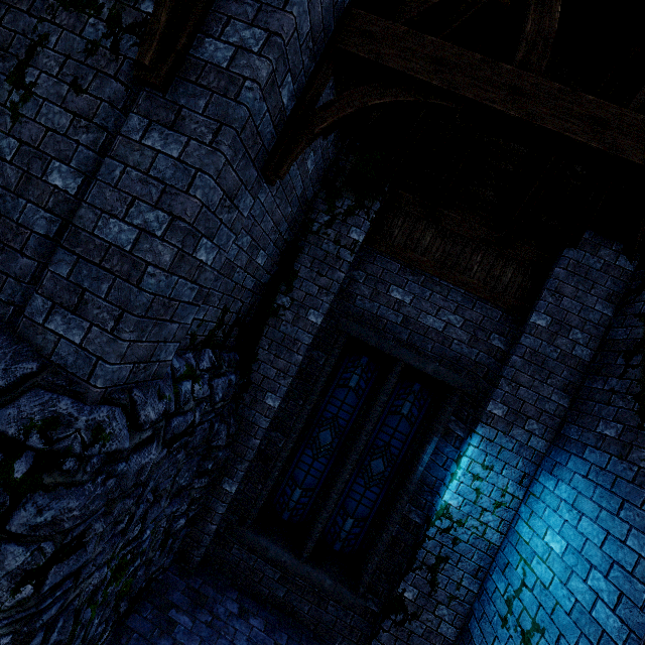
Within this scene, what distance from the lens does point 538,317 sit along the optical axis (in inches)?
190

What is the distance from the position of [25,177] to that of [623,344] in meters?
6.82

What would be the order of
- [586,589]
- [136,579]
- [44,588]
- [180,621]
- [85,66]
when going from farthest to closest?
[180,621] → [136,579] → [586,589] → [85,66] → [44,588]

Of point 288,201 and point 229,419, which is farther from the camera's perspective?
point 229,419

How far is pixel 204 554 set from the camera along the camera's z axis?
5.29 metres

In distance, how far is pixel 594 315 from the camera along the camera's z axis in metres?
4.77

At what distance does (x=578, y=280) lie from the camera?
15.8 feet

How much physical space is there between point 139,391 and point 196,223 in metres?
1.44

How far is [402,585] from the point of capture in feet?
15.6

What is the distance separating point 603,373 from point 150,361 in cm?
569

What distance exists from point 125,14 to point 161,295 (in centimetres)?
214

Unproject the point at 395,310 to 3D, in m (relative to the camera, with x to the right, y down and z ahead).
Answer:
(1.21, -0.19, 5.33)

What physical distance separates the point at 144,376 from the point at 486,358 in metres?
4.77

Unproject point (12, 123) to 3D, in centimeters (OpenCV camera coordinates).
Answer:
(-236, -151, 245)

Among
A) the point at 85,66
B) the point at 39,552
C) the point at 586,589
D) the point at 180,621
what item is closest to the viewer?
the point at 39,552

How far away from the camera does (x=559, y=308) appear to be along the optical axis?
4.82 m

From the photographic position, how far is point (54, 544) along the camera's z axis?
6.95 ft

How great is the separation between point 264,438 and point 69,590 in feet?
10.1

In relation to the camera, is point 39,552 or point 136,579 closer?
point 39,552

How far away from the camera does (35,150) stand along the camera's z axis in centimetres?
242

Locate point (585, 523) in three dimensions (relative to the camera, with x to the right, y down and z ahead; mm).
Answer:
(3029, 2320, 3721)

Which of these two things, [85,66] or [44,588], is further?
[85,66]

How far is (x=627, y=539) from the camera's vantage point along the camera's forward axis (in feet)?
10.5
